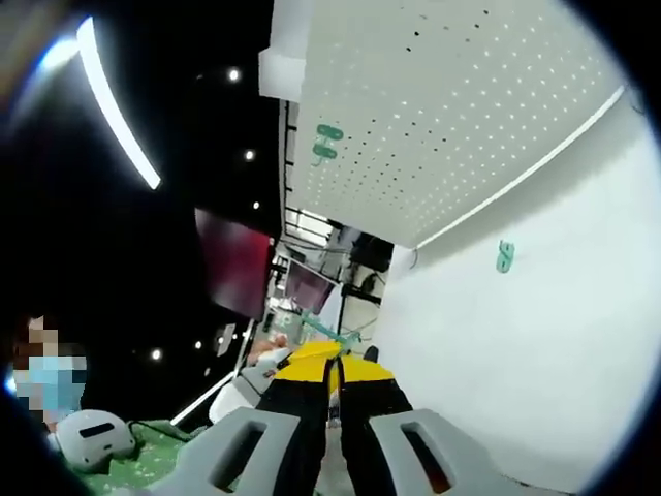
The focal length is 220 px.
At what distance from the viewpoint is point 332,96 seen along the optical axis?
249 millimetres

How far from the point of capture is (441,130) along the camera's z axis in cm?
24.5

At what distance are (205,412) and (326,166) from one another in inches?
238.79

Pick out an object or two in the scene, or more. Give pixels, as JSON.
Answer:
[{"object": "table", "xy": [537, 341]}]

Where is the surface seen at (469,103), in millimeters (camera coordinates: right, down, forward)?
(172, -193, 186)

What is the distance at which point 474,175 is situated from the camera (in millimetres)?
290

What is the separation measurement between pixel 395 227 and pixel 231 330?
5692mm

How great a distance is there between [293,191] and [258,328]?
660.2cm

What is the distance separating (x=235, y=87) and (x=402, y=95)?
132.68 inches

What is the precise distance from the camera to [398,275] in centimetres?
66.3

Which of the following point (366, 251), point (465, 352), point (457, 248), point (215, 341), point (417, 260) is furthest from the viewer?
point (215, 341)

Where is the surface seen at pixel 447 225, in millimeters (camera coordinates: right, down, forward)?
(258, -68, 446)

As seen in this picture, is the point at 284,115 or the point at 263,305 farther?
the point at 284,115

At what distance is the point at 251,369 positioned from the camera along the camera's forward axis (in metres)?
0.191

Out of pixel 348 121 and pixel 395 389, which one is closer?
pixel 395 389

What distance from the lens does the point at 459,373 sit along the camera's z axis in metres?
0.264

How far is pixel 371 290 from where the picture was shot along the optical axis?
327.1 centimetres

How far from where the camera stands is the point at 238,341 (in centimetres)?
557.2
